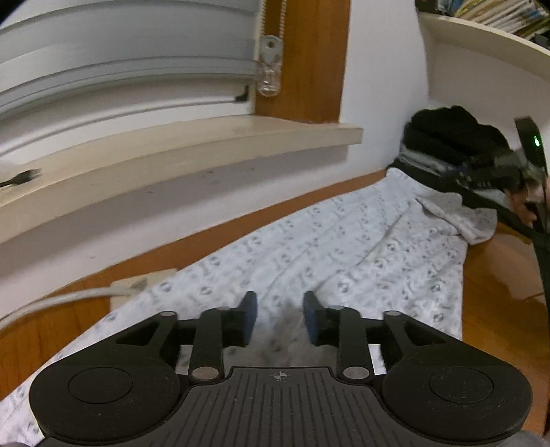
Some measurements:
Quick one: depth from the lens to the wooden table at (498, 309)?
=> about 20.4cm
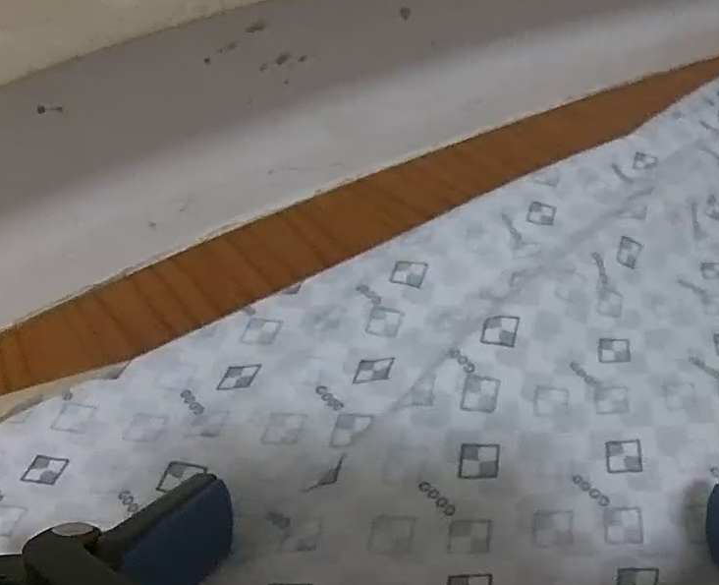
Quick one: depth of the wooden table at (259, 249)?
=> about 24.0cm
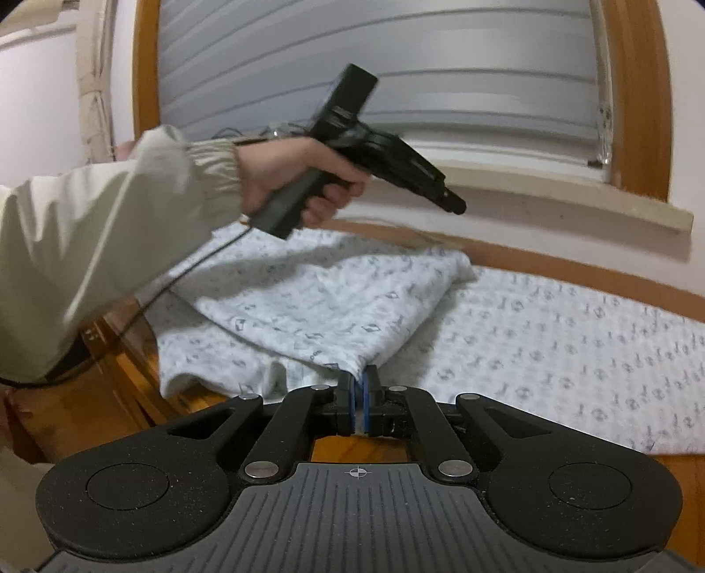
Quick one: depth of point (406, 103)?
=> about 52.1cm
